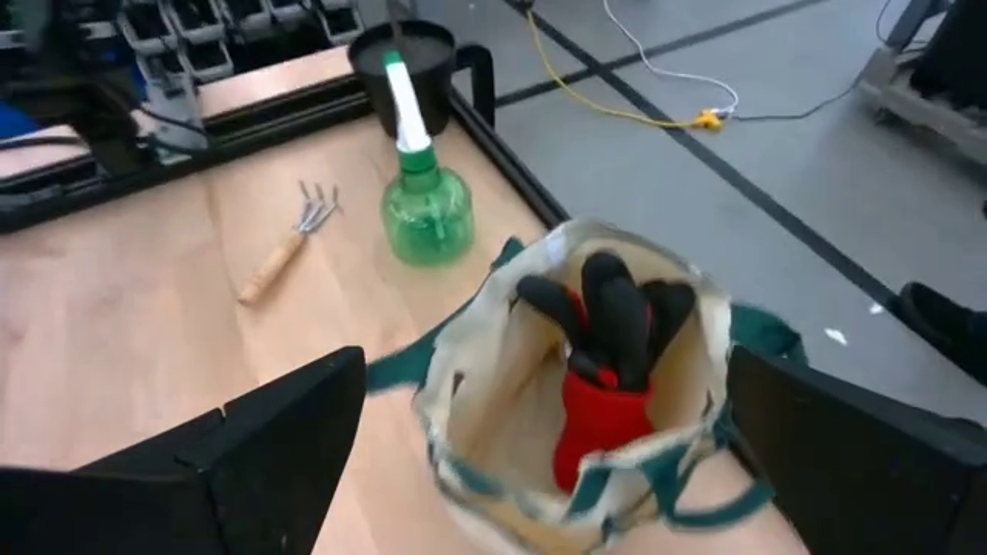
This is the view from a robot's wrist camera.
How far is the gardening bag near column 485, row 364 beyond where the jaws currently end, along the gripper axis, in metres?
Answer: About 0.168 metres.
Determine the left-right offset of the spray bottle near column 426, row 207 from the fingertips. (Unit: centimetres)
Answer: 7.5 centimetres left.
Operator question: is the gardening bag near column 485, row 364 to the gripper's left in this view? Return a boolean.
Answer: True
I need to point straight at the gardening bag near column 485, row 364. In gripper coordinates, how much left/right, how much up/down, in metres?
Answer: 0.018 metres left / 0.097 metres down.
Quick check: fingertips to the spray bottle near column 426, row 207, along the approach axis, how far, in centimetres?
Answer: About 34.9 centimetres.
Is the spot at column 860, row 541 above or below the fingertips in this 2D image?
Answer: Below.
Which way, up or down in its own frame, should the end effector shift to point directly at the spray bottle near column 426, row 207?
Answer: Down.
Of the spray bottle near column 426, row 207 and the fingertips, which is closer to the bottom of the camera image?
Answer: The fingertips.
